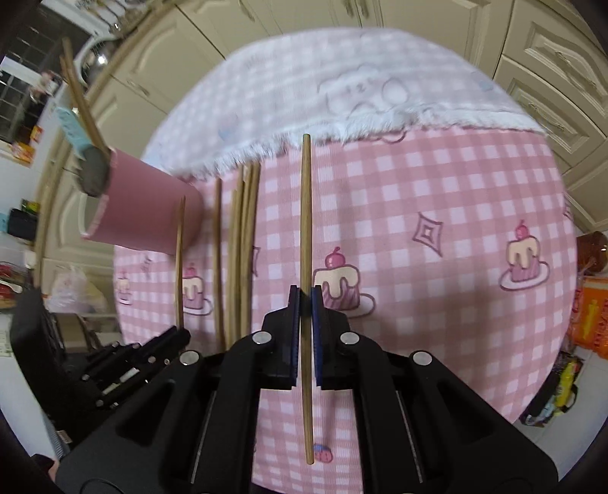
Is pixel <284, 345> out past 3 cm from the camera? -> yes
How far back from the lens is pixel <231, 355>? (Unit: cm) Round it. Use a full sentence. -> The camera sees pixel <231, 355> at a depth of 7 cm.
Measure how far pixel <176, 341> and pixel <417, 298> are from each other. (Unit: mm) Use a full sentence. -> The 3D distance between pixel <176, 341> and pixel <417, 298> comes to 194 mm.
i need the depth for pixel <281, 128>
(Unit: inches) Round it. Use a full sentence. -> From where the picture was taken, pixel <281, 128> is about 8 in away.
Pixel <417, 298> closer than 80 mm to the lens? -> no
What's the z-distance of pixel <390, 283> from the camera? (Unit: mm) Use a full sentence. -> Relative to the camera, pixel <390, 283> sits at a depth of 155 mm.
